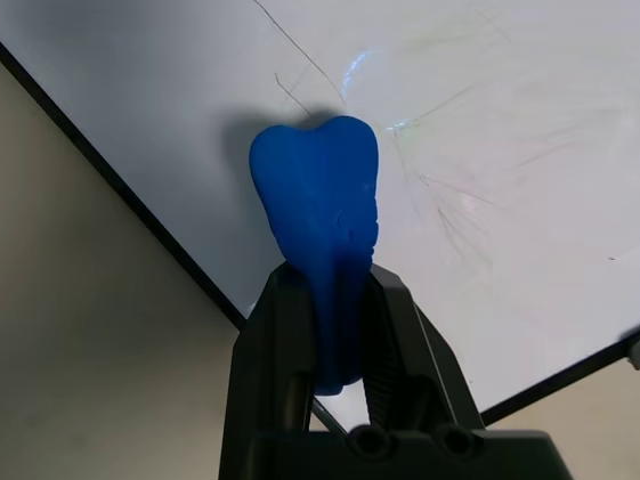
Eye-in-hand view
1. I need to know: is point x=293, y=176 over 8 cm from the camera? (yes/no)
Yes.
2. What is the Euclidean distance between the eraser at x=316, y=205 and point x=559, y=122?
Approx. 8.1 cm.
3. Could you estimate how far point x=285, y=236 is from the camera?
Approx. 11.5 cm.
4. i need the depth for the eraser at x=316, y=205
Approx. 11.7 cm.
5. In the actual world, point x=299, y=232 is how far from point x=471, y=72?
Approx. 7.1 cm.
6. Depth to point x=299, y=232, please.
Approx. 11.6 cm.
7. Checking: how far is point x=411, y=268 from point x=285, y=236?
Approx. 6.1 cm.
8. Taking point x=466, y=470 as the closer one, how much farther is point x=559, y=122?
Approx. 7.3 cm.
